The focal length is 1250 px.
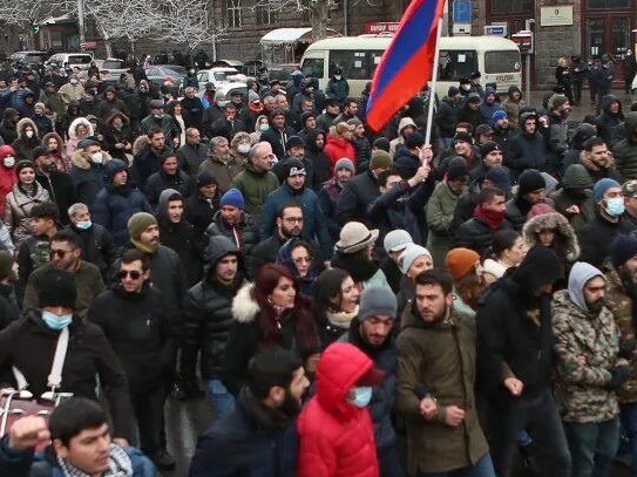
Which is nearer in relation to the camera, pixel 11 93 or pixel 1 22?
pixel 11 93

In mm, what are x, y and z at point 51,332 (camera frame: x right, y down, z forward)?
(-1289, 458, 6147)

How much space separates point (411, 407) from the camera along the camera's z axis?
5695 millimetres

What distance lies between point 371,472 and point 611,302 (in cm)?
257

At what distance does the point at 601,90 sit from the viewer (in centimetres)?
3385

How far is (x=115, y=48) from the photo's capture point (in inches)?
2693

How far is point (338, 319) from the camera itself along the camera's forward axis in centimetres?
608

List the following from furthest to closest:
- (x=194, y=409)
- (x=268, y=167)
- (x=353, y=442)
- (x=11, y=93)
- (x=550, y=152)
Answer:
(x=11, y=93), (x=550, y=152), (x=268, y=167), (x=194, y=409), (x=353, y=442)

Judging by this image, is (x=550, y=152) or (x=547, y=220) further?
(x=550, y=152)

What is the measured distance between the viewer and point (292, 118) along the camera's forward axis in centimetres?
2148

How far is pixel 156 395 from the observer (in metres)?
7.72

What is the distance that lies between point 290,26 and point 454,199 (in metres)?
45.5

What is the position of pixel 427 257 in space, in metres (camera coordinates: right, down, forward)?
(0.58, 0.10, 6.56)

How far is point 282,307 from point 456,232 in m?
3.20

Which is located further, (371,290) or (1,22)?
(1,22)

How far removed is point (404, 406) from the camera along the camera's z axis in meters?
5.71

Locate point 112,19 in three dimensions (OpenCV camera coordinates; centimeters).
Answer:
(-865, -921, 5434)

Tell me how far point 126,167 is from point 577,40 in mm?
35571

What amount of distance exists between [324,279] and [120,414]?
1282 mm

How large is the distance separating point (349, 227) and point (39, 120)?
14114 millimetres

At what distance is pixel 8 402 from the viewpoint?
5.94m

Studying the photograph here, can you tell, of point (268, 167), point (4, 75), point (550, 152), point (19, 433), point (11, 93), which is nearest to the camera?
point (19, 433)

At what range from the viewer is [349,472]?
15.3 ft
